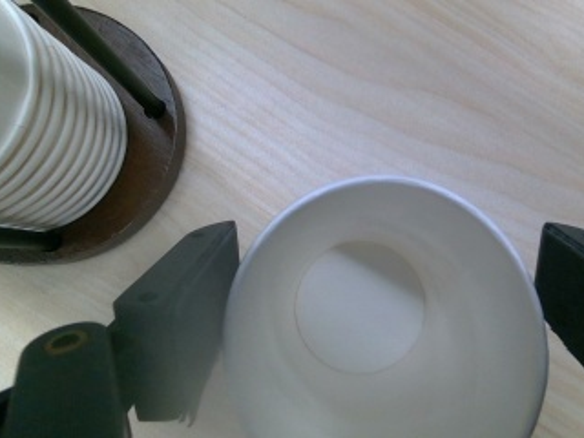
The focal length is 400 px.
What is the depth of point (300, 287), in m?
0.155
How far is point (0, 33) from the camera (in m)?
0.100
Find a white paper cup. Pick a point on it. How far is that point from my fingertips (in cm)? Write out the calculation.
Where the fingertips would meet: at (382, 241), depth ≈ 11.2 cm
White paper cup: at (44, 159), depth ≈ 11.7 cm
Forward = object depth − fingertip depth = 11.7 − 11.2 = 0.5 cm
Right of the fingertips ≈ -10.0 cm
Down from the fingertips ≈ -2.4 cm
Distance = √(forward² + right² + down²) = √(0.5² + (-10.0)² + (-2.4)²) = 10.3 cm
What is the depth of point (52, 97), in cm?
11.3
